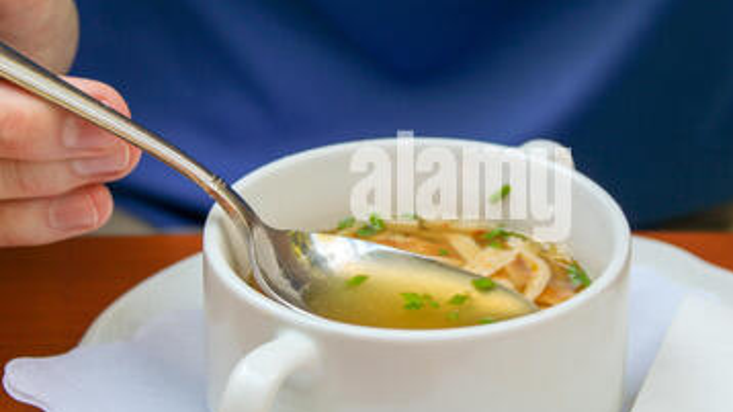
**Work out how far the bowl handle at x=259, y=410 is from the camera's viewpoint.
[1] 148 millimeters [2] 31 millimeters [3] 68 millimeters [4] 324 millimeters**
4

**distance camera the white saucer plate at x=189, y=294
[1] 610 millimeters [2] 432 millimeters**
2

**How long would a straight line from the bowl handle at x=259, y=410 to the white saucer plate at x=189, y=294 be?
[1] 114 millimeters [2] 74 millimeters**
1

